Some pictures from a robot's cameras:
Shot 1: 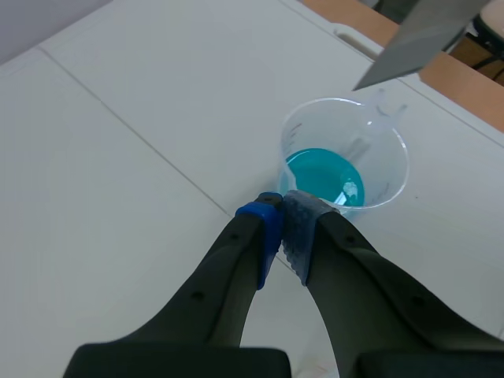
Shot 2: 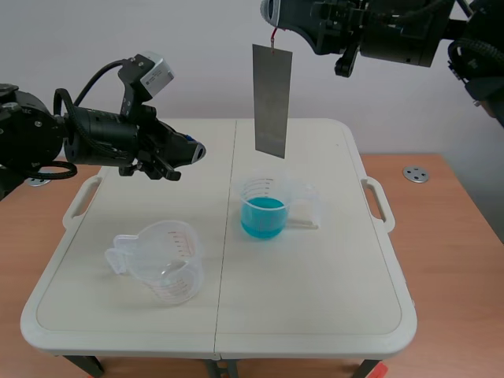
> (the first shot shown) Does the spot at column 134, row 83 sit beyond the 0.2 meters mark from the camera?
yes
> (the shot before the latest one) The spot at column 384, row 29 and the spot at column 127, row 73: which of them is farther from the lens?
the spot at column 384, row 29
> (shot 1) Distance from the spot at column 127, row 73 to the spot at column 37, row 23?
0.161 meters
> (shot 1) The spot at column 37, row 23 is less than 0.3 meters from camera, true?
no
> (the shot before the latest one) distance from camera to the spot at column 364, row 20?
0.714 meters
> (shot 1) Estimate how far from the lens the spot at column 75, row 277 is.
0.258 meters
